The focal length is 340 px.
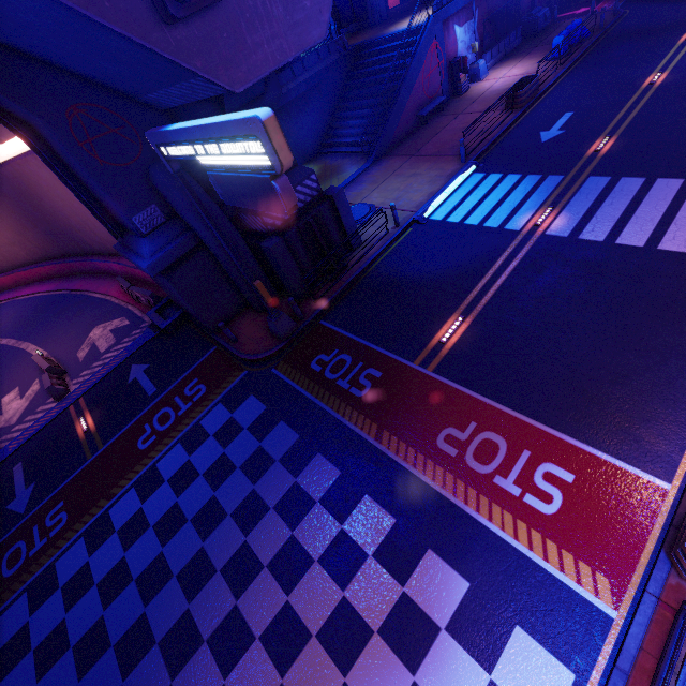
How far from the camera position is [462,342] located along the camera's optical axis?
10320 millimetres

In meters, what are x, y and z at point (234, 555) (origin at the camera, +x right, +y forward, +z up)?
(-2.70, 8.51, -5.28)

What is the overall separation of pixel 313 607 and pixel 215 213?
11.9 metres

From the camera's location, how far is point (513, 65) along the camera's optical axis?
2347 cm

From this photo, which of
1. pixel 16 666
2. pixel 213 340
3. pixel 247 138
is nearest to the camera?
pixel 247 138

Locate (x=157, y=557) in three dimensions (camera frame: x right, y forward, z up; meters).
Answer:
(-4.98, 9.18, -5.75)

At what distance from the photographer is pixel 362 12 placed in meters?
28.6

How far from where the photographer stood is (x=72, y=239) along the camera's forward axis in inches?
929

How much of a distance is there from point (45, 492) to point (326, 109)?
26920 millimetres

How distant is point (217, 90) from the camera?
8.22 metres

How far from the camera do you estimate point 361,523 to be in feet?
26.2

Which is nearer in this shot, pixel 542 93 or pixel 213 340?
pixel 213 340

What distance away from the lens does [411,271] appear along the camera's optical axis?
13297 mm

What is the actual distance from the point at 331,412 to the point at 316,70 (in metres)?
24.1

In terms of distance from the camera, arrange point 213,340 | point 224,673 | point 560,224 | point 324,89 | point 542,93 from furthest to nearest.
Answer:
point 324,89 → point 542,93 → point 213,340 → point 560,224 → point 224,673

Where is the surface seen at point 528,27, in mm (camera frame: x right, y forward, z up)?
(13817, 25484, 23454)

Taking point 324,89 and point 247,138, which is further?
point 324,89

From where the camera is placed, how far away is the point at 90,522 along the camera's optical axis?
10711 mm

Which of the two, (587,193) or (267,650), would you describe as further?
(587,193)

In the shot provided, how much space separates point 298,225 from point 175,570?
11.3 meters

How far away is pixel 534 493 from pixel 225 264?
1183 cm

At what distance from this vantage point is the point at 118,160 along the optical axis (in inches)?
427

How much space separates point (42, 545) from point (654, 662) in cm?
1528
